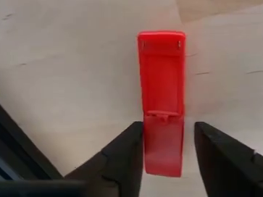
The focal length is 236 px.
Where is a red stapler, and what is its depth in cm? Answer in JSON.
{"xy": [162, 101], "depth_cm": 9.6}
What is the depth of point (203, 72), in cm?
11.1
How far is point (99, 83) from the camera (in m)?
0.126
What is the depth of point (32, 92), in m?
0.139
